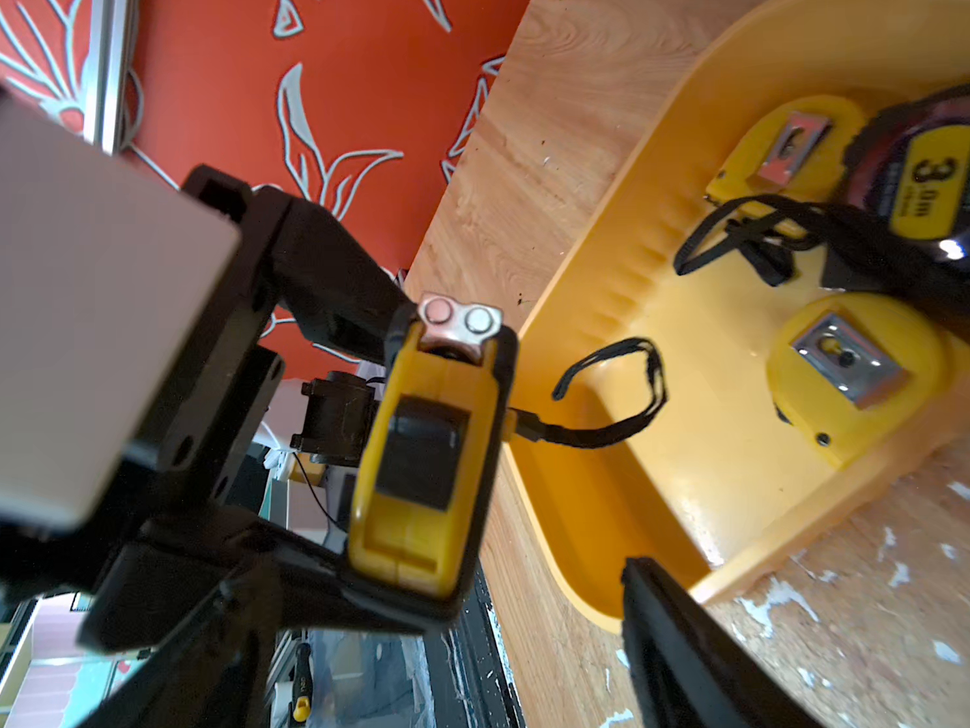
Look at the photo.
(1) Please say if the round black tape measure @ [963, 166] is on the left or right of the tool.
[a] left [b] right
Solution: [b] right
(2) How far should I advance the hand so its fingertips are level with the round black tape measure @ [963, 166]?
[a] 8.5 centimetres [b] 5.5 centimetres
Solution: [a] 8.5 centimetres
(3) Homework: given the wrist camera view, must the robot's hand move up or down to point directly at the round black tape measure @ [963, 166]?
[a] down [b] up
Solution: [b] up
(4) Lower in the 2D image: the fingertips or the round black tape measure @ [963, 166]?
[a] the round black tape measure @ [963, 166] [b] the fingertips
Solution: [b] the fingertips
